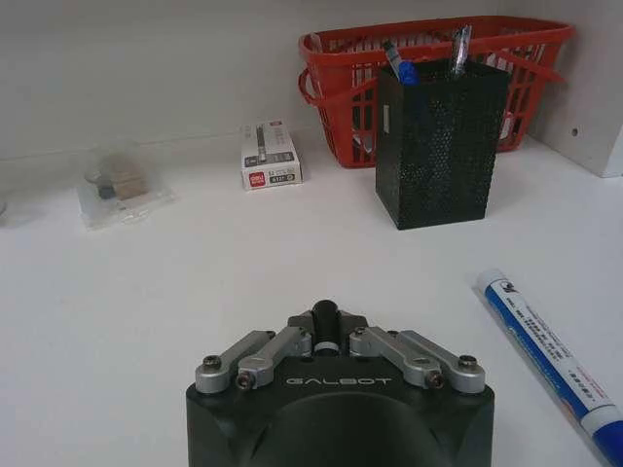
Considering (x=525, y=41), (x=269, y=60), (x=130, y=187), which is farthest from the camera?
(x=269, y=60)

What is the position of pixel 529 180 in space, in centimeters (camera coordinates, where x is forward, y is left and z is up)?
(35.0, -20.6, 5.3)

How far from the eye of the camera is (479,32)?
1.527 feet

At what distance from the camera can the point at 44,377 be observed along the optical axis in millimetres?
213

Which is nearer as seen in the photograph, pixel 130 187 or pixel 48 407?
pixel 48 407

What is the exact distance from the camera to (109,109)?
502 mm

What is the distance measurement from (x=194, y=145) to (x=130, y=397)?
37.5 centimetres

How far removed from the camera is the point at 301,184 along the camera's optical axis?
0.38m

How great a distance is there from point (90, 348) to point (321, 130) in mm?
380

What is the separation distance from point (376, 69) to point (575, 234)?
20.6 centimetres

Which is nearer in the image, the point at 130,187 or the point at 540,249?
the point at 540,249

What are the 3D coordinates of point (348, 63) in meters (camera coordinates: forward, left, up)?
(0.324, -0.036, 0.148)

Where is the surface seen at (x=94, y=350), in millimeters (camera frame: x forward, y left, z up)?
(226, 127, -68)

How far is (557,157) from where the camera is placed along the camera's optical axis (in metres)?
0.39

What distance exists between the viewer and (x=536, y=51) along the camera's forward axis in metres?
0.34

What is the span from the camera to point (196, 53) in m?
0.47

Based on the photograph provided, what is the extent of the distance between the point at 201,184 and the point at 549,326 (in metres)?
0.33

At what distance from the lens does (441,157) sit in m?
0.27

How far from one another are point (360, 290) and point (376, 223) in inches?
3.23

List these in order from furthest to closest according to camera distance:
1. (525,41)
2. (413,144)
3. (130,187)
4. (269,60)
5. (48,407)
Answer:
(269,60)
(130,187)
(525,41)
(413,144)
(48,407)

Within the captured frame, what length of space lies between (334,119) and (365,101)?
1.47 inches

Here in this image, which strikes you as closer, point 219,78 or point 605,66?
point 605,66

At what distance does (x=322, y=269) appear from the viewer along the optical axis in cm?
27.1
